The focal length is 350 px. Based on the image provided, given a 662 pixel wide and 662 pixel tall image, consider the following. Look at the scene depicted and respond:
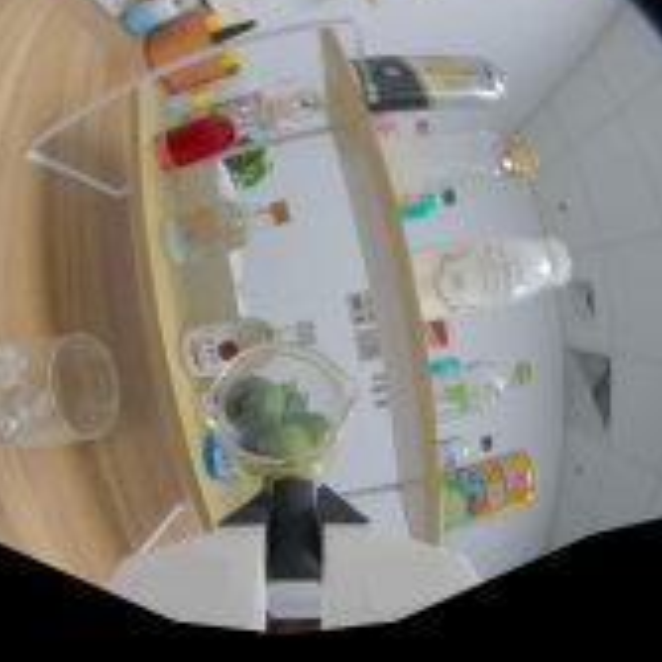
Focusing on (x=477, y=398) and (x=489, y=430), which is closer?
(x=477, y=398)

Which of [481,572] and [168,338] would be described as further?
[481,572]

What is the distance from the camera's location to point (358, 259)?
6.690 feet

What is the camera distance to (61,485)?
0.227m

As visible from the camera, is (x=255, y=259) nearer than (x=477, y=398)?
No

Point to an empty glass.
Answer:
[37, 390]

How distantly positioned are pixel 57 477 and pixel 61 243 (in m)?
0.250

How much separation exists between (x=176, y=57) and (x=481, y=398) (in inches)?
31.71

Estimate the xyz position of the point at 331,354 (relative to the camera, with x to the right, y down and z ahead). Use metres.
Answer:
(0.003, 0.143, 2.076)

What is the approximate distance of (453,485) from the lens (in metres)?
0.246

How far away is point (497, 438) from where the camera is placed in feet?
6.913

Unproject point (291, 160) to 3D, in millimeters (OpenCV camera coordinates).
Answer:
(-227, -1085, 2008)

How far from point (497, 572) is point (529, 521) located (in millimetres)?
594

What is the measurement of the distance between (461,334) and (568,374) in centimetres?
95.3

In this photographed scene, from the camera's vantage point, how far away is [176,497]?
1.425ft

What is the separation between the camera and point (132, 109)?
0.672 feet

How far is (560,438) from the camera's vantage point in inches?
83.31

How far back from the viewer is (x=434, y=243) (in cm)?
202.5
